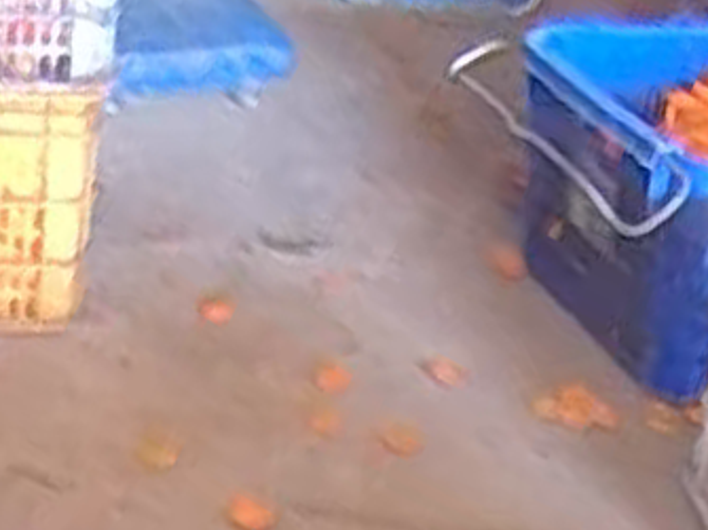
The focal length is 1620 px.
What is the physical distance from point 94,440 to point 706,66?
34.14 inches

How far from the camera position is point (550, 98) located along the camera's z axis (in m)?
1.773

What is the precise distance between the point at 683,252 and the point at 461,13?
1.344m

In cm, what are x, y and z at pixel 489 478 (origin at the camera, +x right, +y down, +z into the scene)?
(12.9, 20.2, 153.4)

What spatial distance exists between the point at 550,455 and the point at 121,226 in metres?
0.700

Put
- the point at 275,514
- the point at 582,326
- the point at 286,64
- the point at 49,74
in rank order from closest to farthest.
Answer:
1. the point at 275,514
2. the point at 49,74
3. the point at 582,326
4. the point at 286,64

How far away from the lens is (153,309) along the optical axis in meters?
1.835

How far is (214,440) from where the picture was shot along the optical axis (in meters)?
1.558

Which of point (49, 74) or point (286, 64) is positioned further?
point (286, 64)

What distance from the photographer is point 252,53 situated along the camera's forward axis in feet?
7.682

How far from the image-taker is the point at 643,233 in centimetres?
159.0

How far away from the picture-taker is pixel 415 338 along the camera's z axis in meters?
1.800

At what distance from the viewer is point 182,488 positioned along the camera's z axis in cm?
147.5

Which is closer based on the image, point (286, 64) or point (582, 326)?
point (582, 326)

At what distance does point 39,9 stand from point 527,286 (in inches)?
25.44

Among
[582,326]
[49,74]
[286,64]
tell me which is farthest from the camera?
[286,64]

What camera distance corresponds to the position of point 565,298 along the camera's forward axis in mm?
1840

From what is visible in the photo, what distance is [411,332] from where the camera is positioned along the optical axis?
1.817 metres

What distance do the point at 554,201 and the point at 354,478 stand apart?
0.503 m

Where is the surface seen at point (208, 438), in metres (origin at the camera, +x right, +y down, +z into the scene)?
(-0.139, 0.166, 1.564)

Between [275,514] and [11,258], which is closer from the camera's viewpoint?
[275,514]

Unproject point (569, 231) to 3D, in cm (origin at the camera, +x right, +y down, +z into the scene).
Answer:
(24.4, -3.8, 182.3)

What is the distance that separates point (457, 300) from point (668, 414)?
32.2 centimetres
